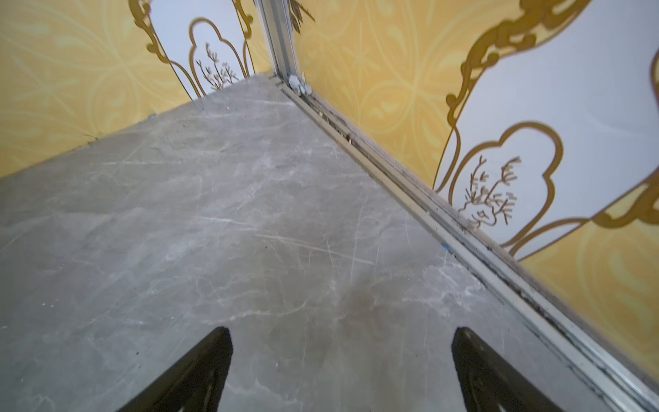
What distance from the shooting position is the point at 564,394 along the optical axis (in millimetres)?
156

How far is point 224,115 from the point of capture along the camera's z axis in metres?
0.37

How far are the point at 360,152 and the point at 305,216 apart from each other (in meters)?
0.11

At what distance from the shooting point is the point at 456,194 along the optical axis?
0.908ft

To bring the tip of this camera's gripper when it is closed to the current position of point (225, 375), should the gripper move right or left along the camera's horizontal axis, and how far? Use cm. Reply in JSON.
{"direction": "left", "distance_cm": 4.7}

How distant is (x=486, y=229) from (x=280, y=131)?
0.29 meters

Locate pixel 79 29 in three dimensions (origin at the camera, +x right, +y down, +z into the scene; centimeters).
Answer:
(-32.6, -21.0, 29.3)

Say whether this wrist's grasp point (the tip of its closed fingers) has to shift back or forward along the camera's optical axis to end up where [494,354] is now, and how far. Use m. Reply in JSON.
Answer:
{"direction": "back", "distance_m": 0.022}

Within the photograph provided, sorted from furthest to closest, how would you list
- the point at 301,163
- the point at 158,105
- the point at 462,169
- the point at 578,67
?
the point at 158,105
the point at 301,163
the point at 462,169
the point at 578,67

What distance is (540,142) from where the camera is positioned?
192 mm

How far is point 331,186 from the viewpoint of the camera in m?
0.27

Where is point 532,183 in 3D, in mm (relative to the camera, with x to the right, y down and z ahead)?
(177, -20, 209)

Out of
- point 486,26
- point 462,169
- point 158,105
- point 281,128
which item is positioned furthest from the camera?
point 158,105

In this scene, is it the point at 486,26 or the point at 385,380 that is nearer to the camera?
the point at 385,380

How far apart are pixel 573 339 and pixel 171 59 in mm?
562

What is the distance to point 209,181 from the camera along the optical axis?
0.28 metres

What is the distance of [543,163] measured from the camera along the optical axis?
7.76 inches

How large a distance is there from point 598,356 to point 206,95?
563mm

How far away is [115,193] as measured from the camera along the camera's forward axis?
0.930ft

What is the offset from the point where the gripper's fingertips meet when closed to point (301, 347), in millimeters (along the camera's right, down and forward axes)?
(-28, 50, 84)

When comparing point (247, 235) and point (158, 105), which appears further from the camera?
point (158, 105)

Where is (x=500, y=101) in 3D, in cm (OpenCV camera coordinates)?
(14.3, -8.7, 20.3)

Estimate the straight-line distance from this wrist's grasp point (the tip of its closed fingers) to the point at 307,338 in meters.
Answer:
0.10

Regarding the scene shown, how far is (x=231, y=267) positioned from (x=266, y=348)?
7.7 cm

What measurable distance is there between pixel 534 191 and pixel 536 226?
0.03m

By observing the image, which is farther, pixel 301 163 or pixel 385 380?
pixel 301 163

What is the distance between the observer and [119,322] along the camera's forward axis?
0.20 m
